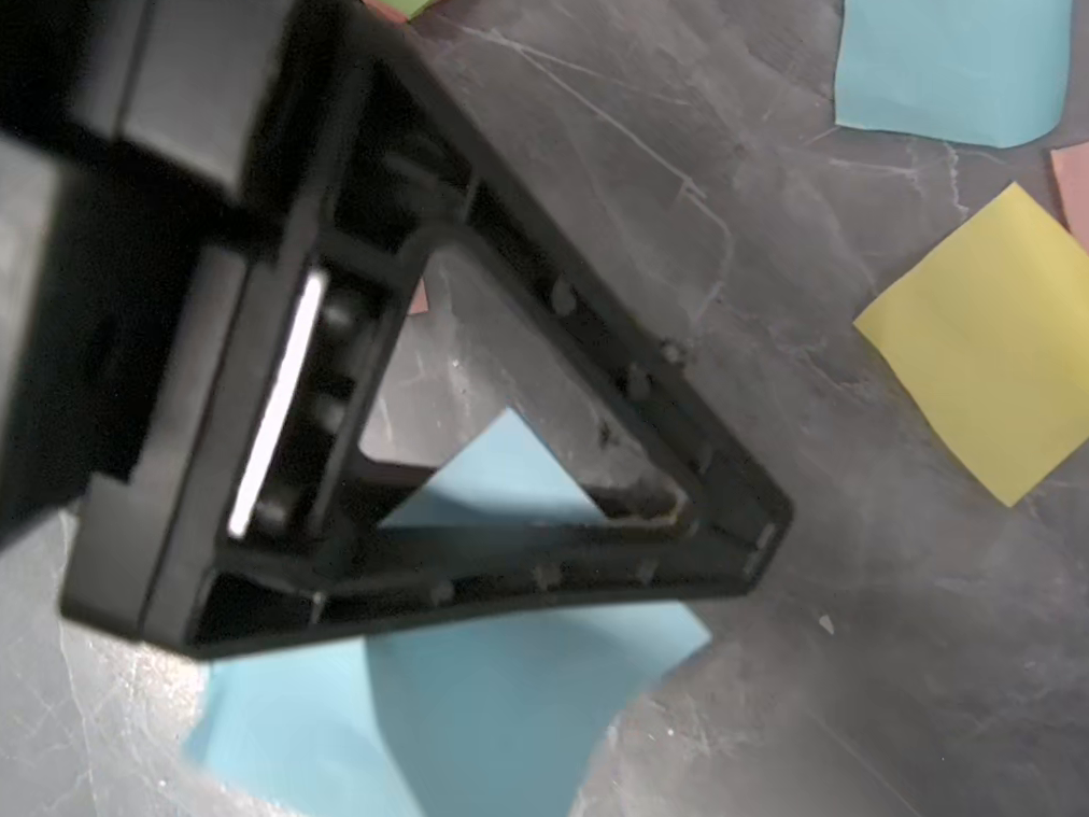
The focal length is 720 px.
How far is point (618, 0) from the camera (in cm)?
27.0
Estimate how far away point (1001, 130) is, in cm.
24.7
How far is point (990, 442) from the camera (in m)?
0.235
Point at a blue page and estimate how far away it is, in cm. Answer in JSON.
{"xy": [953, 60], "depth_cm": 25.2}
